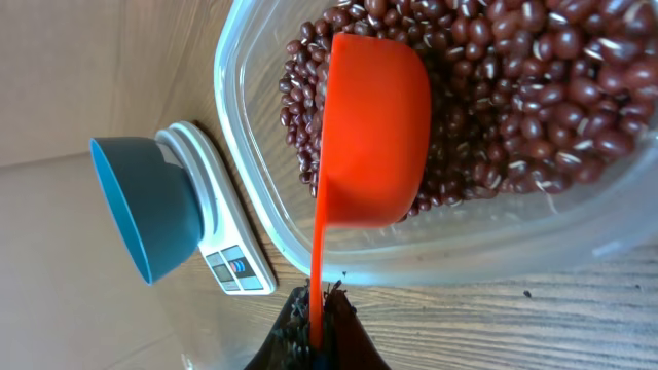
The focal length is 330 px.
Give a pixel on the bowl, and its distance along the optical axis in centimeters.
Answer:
[144, 210], 29.9 centimeters

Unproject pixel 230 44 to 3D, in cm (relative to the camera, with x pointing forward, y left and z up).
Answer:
(13.6, 3.9, 5.7)

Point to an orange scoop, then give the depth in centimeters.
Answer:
(375, 122), 9.3 centimeters

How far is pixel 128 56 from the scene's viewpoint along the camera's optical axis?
531 millimetres

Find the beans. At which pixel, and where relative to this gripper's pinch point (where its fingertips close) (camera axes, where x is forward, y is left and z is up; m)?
(514, 93), offset (0.007, -0.058, 0.063)

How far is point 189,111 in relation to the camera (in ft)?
1.312

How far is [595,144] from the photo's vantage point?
0.079m

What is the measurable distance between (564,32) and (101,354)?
122.0 centimetres

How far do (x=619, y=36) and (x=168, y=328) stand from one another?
123.2cm

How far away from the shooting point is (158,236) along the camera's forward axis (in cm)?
31.2

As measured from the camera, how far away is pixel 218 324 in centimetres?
60.3

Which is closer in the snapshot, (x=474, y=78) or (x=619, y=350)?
(x=474, y=78)

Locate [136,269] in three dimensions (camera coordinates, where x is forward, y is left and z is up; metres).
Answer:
(1.034, 0.592, -0.269)

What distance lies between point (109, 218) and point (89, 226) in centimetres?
5.4

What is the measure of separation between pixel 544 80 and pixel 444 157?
4.2 centimetres

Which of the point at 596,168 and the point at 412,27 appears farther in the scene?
the point at 412,27

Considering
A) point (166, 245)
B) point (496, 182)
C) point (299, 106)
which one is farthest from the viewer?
point (166, 245)

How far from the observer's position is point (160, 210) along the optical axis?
0.311 metres

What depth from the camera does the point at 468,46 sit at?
10.2 centimetres

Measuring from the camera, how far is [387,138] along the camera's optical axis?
93mm
